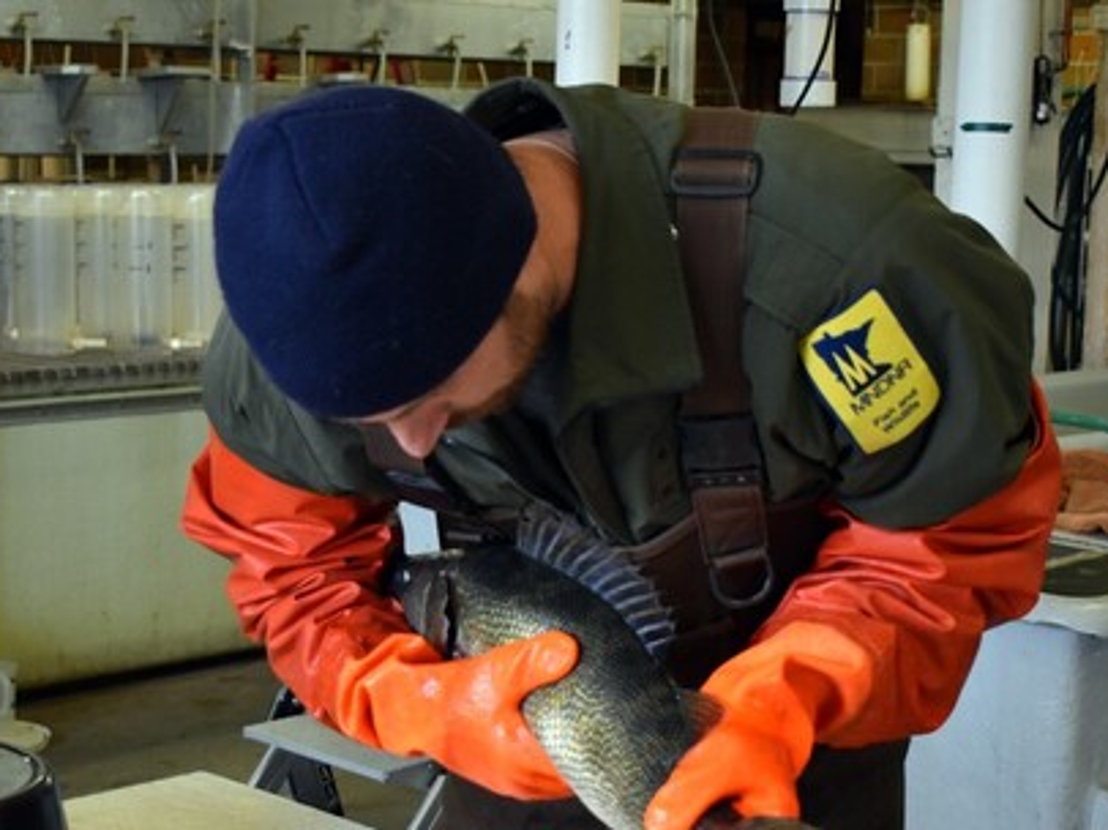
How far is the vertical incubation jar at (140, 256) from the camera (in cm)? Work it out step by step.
Edge pixels: (145, 186), (142, 345)
Real span ≈ 38.6 cm
Span in the image = √((145 − 142)² + (345 − 186)²) = 159 px
Focal length ≈ 2170 px
Depth = focal length × real span ÷ span in the image = 2170 × 38.6 ÷ 159 = 526.8 cm
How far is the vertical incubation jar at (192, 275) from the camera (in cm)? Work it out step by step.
Edge pixels: (194, 185), (197, 346)
Real span ≈ 39.5 cm
Span in the image = √((197 − 194)² + (346 − 185)²) = 161 px
Depth = focal length × real span ÷ span in the image = 2170 × 39.5 ÷ 161 = 532.4 cm
